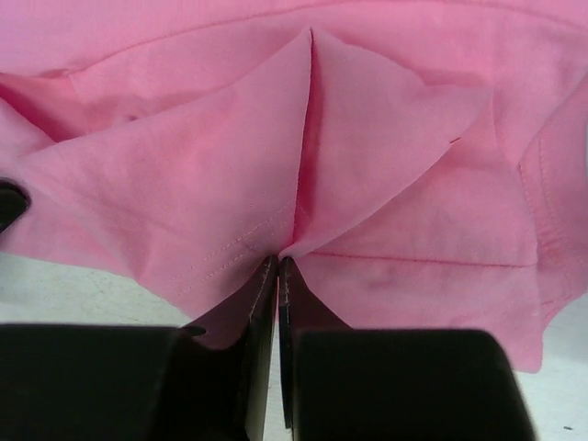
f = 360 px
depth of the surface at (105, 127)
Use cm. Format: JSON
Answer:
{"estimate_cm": 16.4}
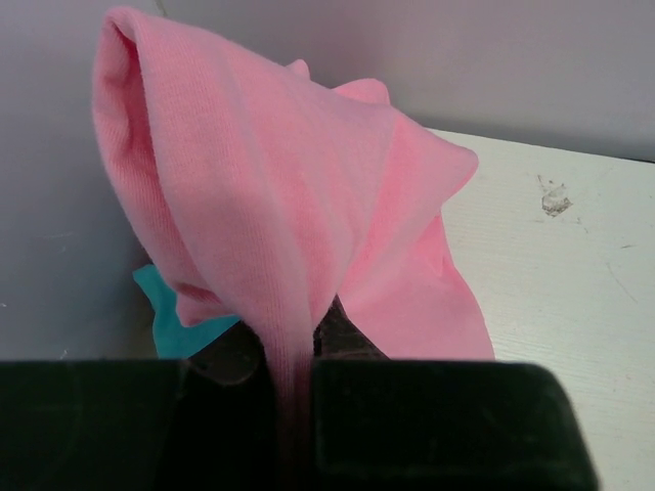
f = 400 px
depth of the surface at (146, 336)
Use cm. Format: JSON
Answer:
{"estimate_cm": 33.3}
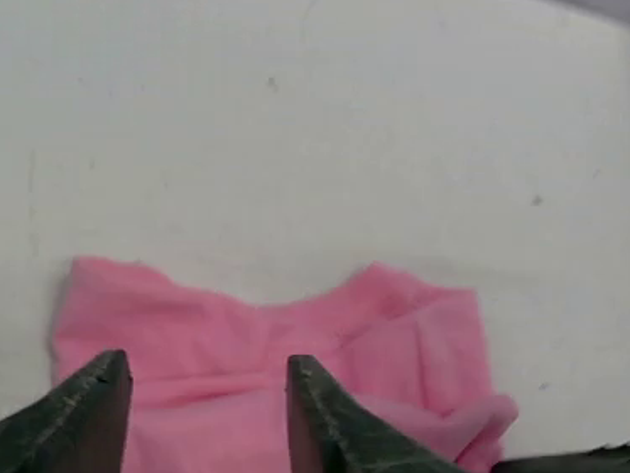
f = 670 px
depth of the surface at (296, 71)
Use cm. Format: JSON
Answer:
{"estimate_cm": 45.9}
